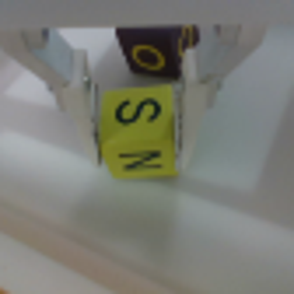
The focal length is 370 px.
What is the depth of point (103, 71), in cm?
21.3
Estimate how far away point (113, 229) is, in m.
0.163
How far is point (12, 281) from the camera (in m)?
0.162
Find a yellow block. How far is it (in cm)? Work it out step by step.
Position in the image: (138, 131)
Edge pixels: (102, 134), (172, 130)
Span in the image = sqrt((172 - 102)**2 + (134 - 130)**2) = 70 px
Actual span ~ 3.1 cm
Distance = focal length * actual span / span in the image = 370 * 3.1 / 70 = 16.4 cm
